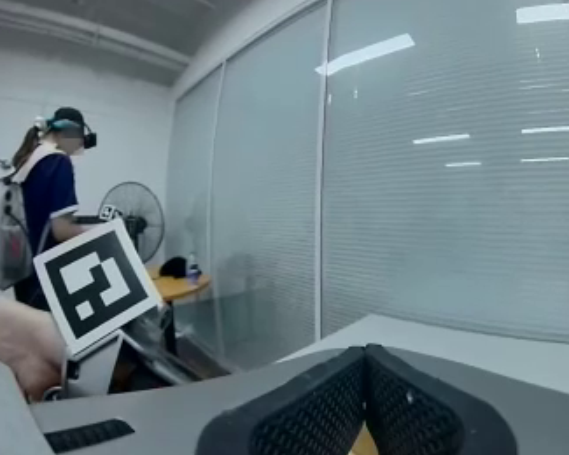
- What's the depth of the spot at [219, 242] in this frame?
- approx. 6.0 ft
- how far between the fan @ [132, 216] and the spot at [196, 49]
- approx. 5.6 ft
- Checking: how far is the spot at [386, 226] from my camera right now?
- approx. 3.0 ft
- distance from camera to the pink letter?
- not in view
